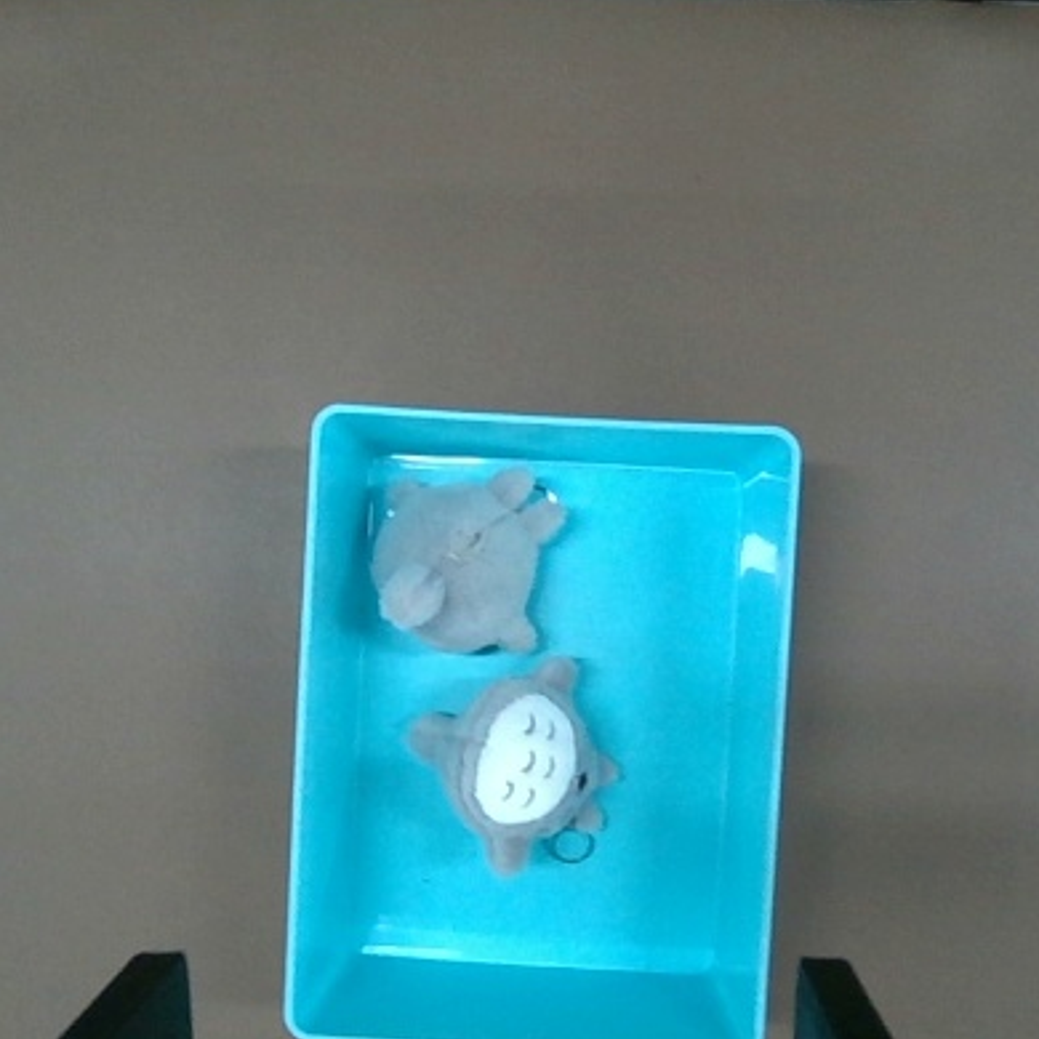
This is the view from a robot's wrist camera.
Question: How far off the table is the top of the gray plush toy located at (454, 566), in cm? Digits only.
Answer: 7.4

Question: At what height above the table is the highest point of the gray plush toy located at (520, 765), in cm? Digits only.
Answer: 6.7

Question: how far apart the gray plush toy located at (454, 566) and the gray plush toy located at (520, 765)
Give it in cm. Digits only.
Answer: 11.1

